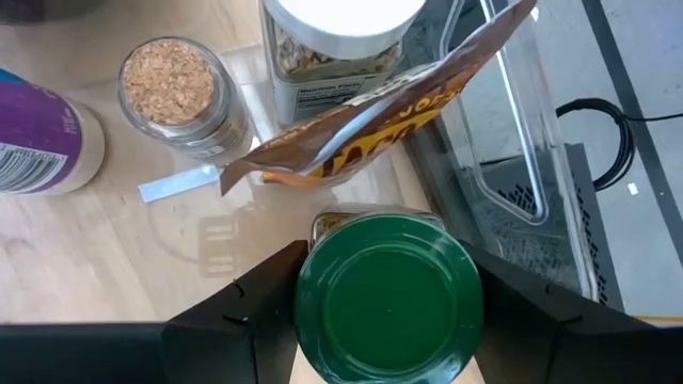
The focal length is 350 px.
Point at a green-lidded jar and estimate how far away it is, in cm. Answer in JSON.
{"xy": [386, 301], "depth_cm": 7.3}
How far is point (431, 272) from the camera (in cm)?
7.3
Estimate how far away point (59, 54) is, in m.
0.17
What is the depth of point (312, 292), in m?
0.07
